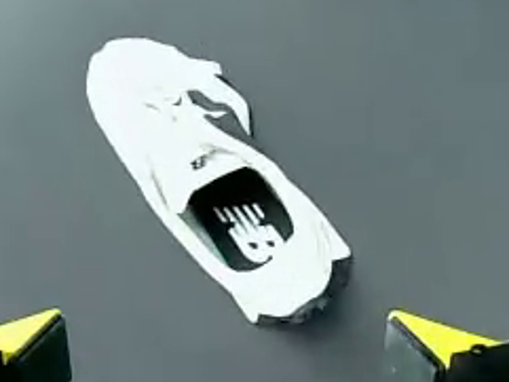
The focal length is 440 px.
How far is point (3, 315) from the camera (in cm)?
39.7
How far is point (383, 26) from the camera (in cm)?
37.6
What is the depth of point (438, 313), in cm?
29.4
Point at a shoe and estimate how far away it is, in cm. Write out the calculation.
Pixel: (176, 123)
Edges: (159, 215), (254, 148)
Size in pixels = sqrt((254 - 159)**2 + (215 - 148)**2) = 116 px
True size ~ 7.5 cm
Distance = focal length * true size / size in pixels = 440 * 7.5 / 116 = 28.4 cm
